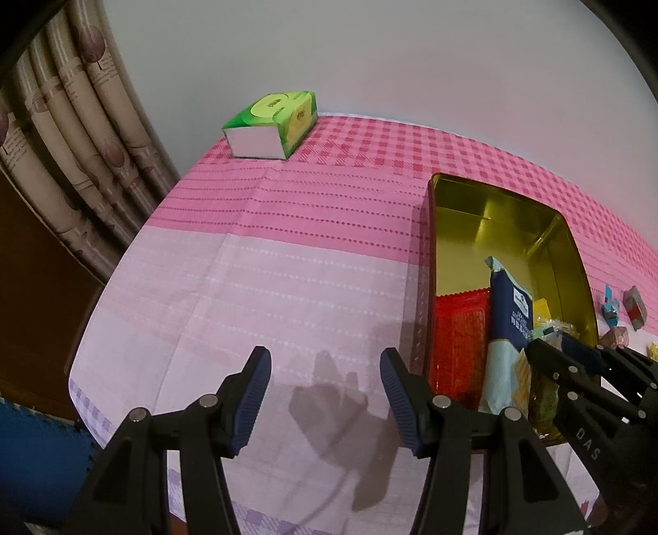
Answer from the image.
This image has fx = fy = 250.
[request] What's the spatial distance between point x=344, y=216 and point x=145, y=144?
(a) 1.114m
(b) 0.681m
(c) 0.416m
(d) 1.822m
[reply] b
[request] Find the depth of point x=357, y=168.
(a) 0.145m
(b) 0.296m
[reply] b
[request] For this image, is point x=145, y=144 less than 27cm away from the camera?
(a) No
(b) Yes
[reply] a
